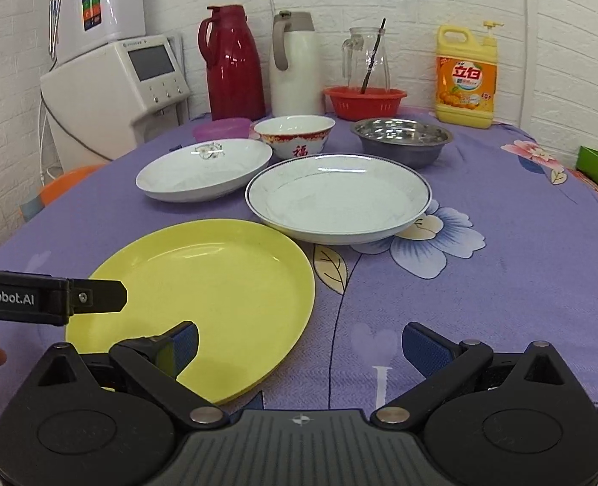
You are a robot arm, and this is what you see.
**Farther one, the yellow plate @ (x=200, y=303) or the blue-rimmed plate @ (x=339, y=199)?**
the blue-rimmed plate

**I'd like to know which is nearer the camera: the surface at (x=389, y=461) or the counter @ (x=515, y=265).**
the surface at (x=389, y=461)

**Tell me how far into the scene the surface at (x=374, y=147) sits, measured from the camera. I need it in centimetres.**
37.7 cm

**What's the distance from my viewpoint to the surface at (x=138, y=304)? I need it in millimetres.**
216 mm

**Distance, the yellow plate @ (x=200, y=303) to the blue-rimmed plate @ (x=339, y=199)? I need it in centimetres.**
17.4 cm

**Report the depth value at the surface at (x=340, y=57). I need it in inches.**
27.8 in

